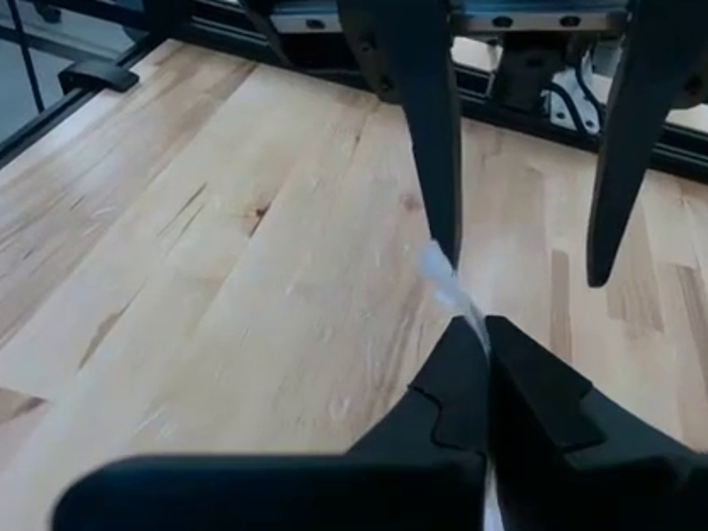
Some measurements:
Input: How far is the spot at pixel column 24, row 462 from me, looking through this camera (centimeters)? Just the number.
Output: 28.3
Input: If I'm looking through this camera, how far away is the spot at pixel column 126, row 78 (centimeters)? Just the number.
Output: 51.2
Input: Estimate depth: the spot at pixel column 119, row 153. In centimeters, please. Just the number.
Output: 44.6
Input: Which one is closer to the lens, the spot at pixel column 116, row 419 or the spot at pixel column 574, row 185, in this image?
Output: spot at pixel column 116, row 419
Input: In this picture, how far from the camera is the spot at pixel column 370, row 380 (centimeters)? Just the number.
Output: 32.9
